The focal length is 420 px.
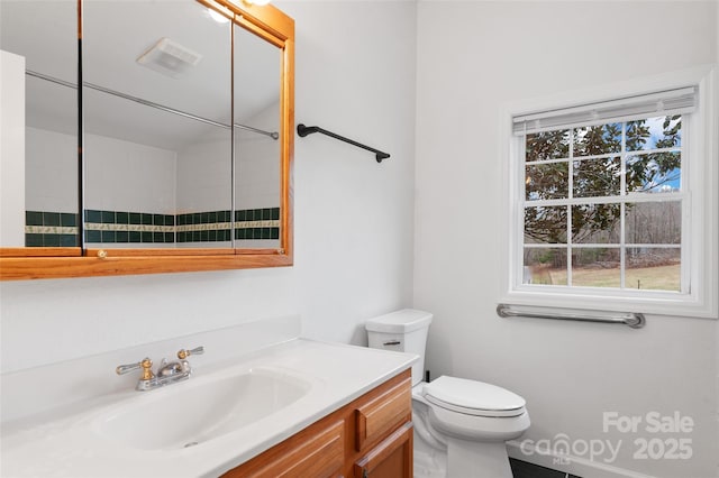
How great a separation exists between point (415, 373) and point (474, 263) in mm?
725

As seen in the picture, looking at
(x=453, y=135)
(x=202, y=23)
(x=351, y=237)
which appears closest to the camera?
(x=202, y=23)

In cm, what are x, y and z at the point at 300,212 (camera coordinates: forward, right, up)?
(172, -24, 11)

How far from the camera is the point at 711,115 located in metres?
1.88

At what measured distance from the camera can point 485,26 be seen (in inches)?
96.6

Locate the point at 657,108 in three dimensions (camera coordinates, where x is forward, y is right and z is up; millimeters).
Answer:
(2057, 1468, 644)

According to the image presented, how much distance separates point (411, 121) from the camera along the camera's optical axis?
2621 millimetres

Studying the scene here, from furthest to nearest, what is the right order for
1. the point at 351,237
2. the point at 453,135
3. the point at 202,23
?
1. the point at 453,135
2. the point at 351,237
3. the point at 202,23

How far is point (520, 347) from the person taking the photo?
231 cm

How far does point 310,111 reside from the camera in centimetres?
178

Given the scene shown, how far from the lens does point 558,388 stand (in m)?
2.20

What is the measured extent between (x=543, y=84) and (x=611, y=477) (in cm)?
205

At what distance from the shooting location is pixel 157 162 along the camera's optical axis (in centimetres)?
114

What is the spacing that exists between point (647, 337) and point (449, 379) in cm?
96

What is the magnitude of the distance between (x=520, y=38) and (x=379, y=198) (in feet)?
3.97

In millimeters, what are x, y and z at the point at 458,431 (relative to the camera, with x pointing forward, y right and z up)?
(1798, 428, -829)

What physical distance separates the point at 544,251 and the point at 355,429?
1.69m

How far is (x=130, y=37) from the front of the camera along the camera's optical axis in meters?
1.08

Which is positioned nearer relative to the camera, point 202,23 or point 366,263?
point 202,23

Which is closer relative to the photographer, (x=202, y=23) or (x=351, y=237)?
(x=202, y=23)

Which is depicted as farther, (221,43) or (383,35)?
(383,35)

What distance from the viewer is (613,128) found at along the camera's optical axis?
7.31ft

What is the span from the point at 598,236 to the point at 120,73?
2.27m
